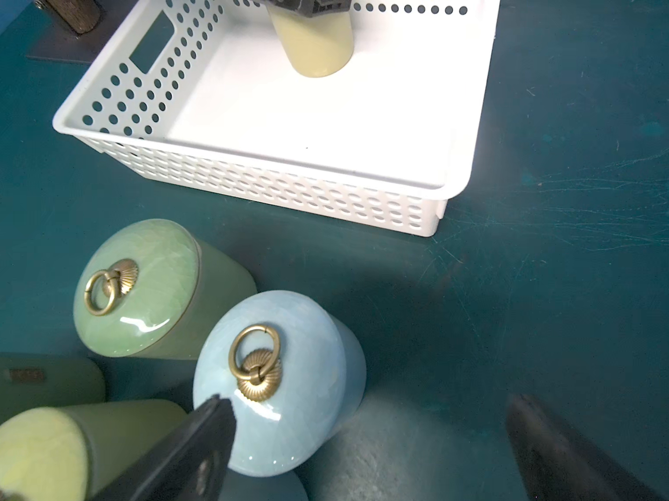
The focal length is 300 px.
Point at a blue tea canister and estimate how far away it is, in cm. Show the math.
Location: (281, 359)
Edges: (217, 322), (327, 438)
Apparent size = √((327 − 217)² + (438 − 322)²) = 160 px
Physical size ≈ 8.2 cm
Depth = focal length × physical size / apparent size = 300 × 8.2 / 160 = 15.4 cm
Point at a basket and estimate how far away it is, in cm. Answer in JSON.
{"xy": [193, 99], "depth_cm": 35.4}
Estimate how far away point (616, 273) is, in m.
0.229
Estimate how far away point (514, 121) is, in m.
0.288
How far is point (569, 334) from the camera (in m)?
0.219
